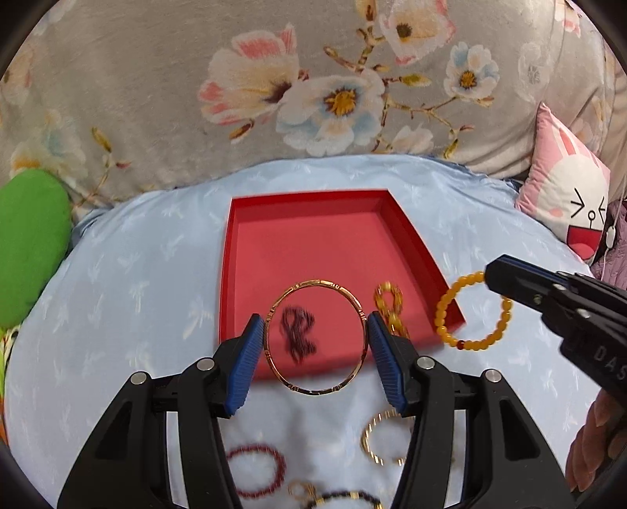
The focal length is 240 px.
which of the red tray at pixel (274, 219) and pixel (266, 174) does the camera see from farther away Pixel (266, 174) is the more distant one.
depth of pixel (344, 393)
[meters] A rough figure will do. Maybe 0.20 m.
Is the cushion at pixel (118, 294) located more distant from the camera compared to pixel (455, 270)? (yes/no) no
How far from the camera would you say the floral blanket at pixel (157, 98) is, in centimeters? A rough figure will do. About 28 cm.
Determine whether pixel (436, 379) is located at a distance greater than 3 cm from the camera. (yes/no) yes
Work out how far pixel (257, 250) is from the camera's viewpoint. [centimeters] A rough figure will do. Roughly 32 cm from the viewpoint.
